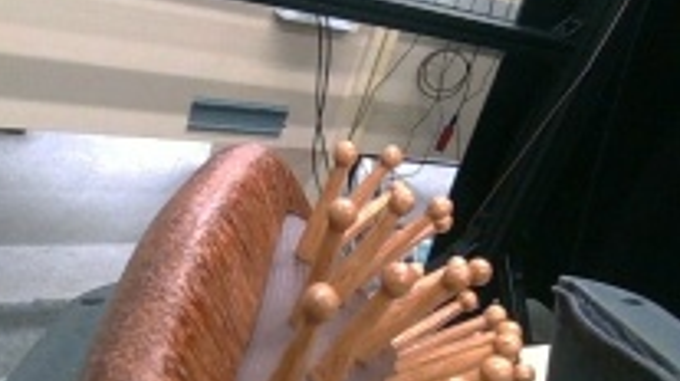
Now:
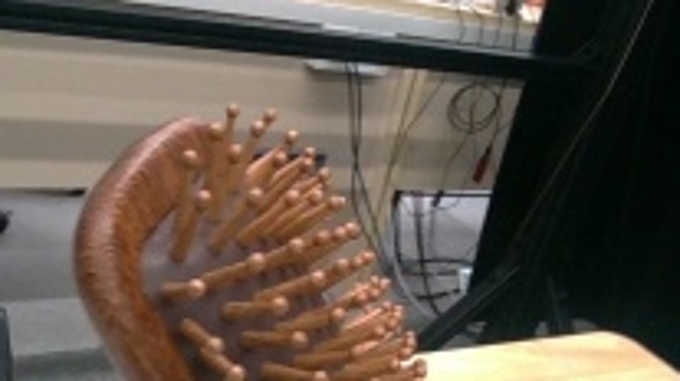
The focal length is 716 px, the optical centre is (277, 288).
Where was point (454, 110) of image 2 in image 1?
[424, 74]
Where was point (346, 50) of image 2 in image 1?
[323, 3]
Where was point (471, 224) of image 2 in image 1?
[430, 194]
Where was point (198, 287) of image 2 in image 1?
moved
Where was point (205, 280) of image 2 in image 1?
moved
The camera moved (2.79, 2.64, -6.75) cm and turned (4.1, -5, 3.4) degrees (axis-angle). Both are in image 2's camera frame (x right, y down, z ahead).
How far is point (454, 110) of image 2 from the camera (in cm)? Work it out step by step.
Same point in image 1: (424, 74)
Lens distortion: small
Without the rotation = (424, 74) rotated by (-4.1, 5, -3.4) degrees = (475, 115)
Shift in x = 475 − 454 = 21 px
Pixels from centre = 475 − 277 = 198 px
Depth = (focal length × move right − pixels from centre × move ahead) ÷ shift = (716 × 2.79 − 198 × (-6.75)) ÷ 21 = (1997.64 − (-1336.5)) ÷ 21 = 3334.14 ÷ 21 = 158.8 cm
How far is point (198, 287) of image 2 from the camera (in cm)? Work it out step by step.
Same point in image 1: it moved, so can't triangulate
Depth by eye ≈ 12.2 cm
